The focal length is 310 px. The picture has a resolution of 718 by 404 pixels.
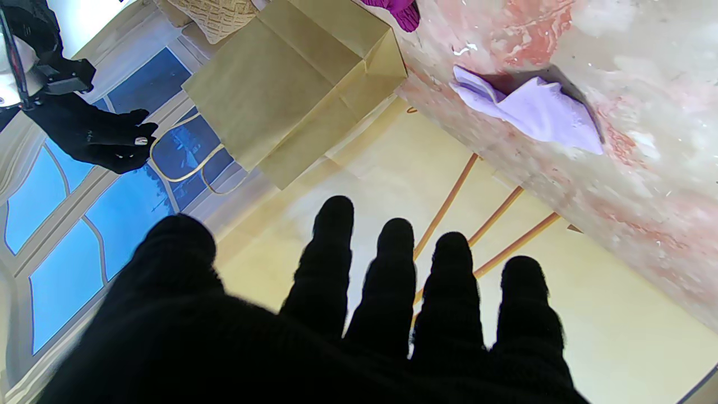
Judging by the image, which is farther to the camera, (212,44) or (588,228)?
(212,44)

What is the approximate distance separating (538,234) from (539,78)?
306mm

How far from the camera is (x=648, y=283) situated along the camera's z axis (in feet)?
1.255

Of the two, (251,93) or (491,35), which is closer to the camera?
(491,35)

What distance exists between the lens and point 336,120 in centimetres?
45.7

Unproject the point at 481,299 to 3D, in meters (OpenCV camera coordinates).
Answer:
(0.189, 0.159, 0.481)

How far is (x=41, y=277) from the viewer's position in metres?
0.624

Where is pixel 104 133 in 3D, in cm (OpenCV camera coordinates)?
(-36.9, -9.3, 43.5)

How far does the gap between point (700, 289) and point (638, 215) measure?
10.8cm

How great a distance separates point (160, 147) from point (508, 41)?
2.401 ft

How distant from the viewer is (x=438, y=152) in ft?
1.955

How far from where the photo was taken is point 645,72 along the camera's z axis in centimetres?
17.6

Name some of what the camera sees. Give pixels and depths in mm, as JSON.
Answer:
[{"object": "lilac sock", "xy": [533, 115], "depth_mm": 262}, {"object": "bag", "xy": [291, 85], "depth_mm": 420}]

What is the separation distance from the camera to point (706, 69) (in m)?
0.149

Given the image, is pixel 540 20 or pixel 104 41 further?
pixel 104 41

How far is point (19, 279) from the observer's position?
2.074 ft

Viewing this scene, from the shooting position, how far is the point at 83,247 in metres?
0.632

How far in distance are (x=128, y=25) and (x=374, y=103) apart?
814 millimetres
